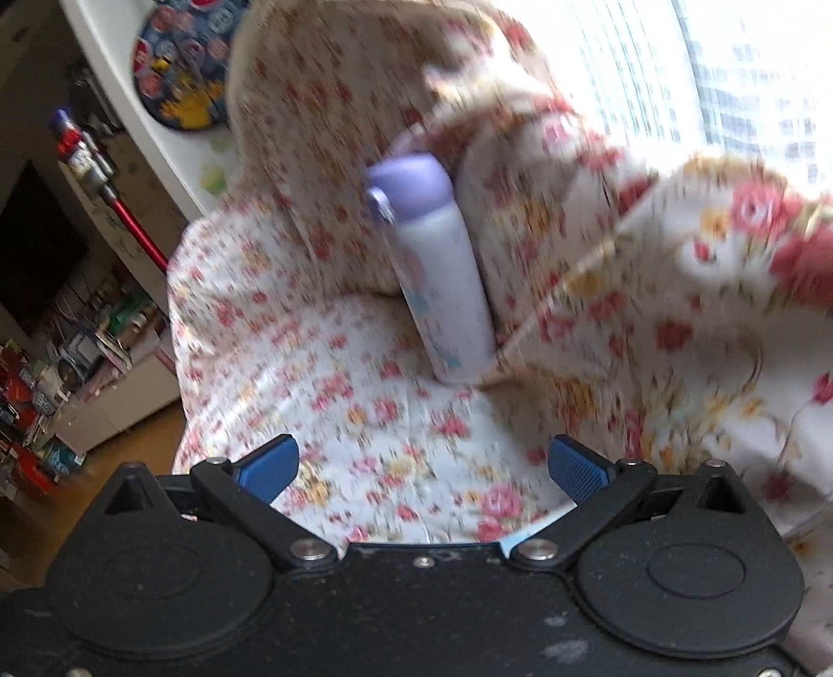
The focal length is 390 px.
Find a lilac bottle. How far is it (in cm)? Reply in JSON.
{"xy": [415, 208], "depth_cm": 24.8}
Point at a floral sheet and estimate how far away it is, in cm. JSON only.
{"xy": [664, 321], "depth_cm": 12.5}
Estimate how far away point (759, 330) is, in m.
0.09
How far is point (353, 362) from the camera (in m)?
0.43
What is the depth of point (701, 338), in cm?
11.1
